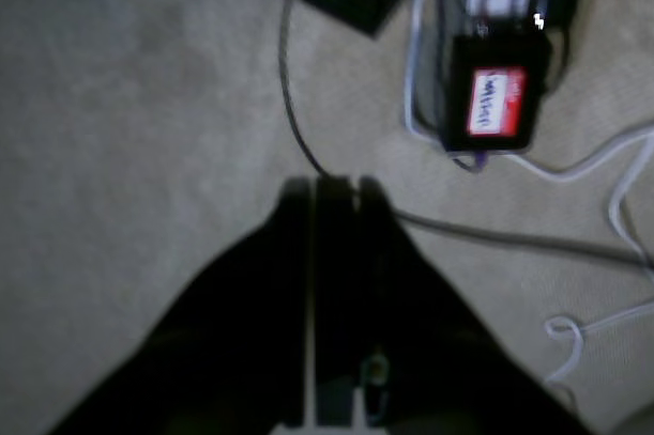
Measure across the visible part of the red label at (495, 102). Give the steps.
Actual span: about 7.7 cm
Edge pixels: (491, 137), (500, 67)
Span in the image = sqrt((500 - 491)^2 + (137 - 67)^2) = 71 px
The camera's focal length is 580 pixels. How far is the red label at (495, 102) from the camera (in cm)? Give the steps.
Distance = focal length * actual span / span in the image = 580 * 7.7 / 71 = 62.9 cm
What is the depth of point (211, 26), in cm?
65.7
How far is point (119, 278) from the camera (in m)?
0.886
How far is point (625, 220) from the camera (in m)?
0.844
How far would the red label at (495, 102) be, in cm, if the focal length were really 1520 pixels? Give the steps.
Distance = focal length * actual span / span in the image = 1520 * 7.7 / 71 = 164.8 cm
